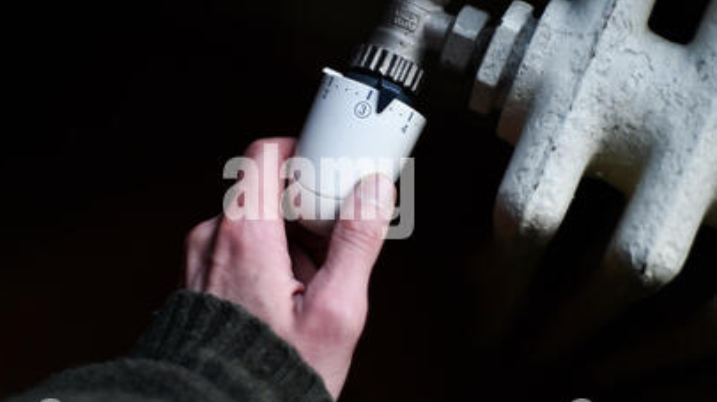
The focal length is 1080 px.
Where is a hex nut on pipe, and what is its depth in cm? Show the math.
Position in the image: (464, 39)
Edges: (452, 69), (477, 9)
Size in the image = sqrt((477 - 452)**2 + (69 - 9)**2) = 65 px
Physical size ~ 2.8 cm
Depth = focal length * physical size / size in the image = 1080 * 2.8 / 65 = 46.5 cm
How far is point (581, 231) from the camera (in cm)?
61.5
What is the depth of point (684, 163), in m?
0.434
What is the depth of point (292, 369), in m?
0.437
